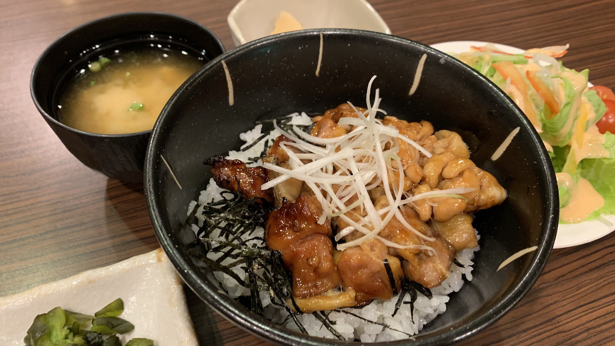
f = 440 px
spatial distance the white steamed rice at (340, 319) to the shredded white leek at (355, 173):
6 cm
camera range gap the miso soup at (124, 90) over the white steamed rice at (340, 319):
8 cm
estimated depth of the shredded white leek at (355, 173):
19 cm
